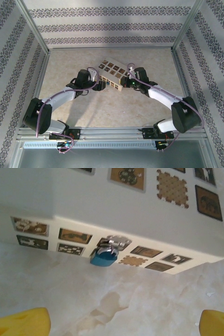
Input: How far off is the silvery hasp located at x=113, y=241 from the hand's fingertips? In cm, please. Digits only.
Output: 8.4
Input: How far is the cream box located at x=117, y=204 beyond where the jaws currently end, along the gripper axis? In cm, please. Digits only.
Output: 8.9
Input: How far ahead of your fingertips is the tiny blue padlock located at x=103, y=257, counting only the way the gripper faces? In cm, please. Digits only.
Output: 9.9
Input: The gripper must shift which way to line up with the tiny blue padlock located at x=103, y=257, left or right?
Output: left
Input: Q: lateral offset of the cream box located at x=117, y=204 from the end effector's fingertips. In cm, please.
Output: 0.7 to the left
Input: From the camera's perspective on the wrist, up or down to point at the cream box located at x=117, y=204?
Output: up
